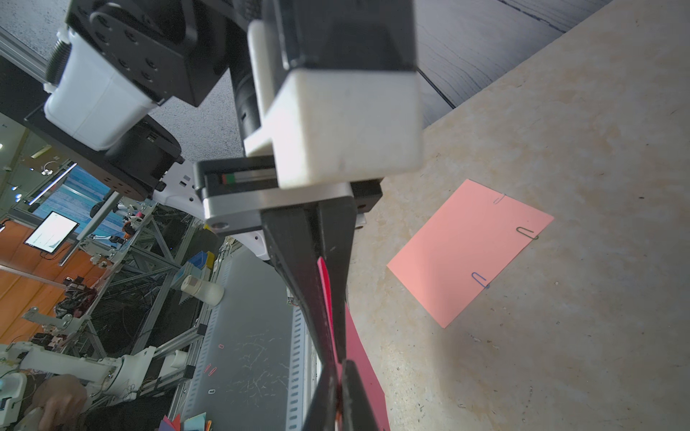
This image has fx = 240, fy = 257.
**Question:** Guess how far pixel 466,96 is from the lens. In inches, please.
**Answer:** Around 21.4 in.

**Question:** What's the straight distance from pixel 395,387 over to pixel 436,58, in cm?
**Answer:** Roughly 56.7 cm in a straight line.

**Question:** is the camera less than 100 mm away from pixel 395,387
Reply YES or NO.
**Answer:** NO.

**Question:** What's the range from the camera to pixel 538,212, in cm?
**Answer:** Close to 33.8 cm.

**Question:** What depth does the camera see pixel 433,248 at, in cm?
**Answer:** Roughly 40.7 cm.

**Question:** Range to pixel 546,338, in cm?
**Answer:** The camera is 27.1 cm from pixel 546,338.

